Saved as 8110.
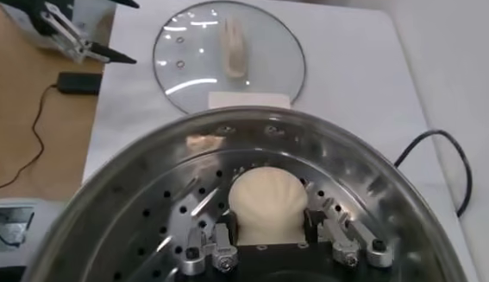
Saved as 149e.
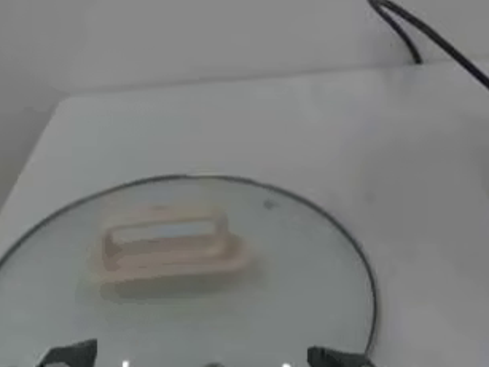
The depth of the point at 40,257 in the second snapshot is 15 inches.
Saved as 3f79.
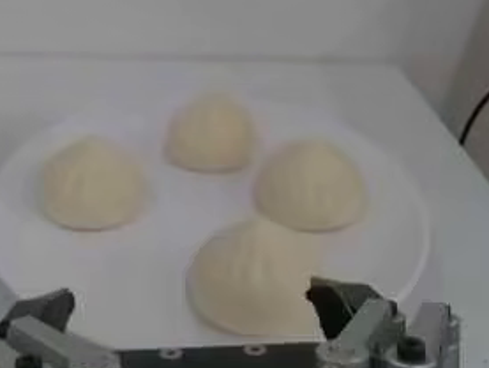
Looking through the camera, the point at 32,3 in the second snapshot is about 24 inches away.
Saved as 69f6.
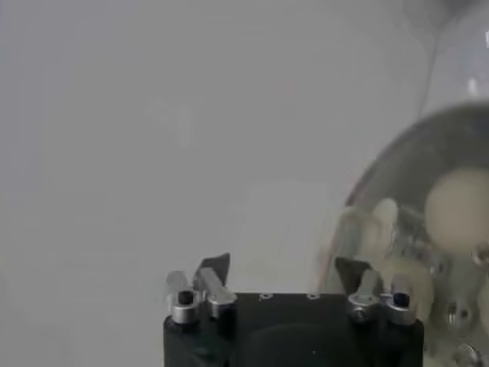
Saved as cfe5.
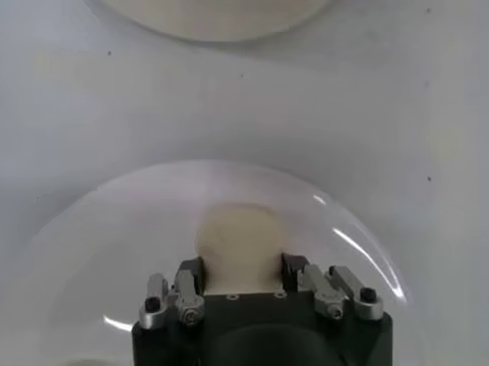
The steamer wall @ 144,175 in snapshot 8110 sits 10 inches from the camera.
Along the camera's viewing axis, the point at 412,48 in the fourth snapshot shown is 29 inches out.
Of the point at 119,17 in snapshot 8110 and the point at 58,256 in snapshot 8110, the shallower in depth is the point at 58,256 in snapshot 8110.
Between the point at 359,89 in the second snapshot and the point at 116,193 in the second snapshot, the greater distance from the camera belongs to the point at 359,89 in the second snapshot.
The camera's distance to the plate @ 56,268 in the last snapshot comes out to 9 inches.
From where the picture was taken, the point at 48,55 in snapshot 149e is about 25 inches away.
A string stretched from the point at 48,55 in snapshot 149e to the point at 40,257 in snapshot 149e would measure 13 inches.
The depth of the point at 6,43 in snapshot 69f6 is 21 inches.
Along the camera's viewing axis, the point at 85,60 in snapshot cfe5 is 10 inches out.
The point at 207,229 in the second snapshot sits 14 inches from the camera.
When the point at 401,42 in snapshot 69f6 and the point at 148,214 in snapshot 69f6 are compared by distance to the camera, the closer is the point at 148,214 in snapshot 69f6.
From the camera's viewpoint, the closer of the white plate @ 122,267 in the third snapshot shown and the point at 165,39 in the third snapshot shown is the white plate @ 122,267 in the third snapshot shown.
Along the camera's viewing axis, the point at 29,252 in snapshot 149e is 16 inches out.
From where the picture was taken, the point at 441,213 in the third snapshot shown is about 19 inches away.
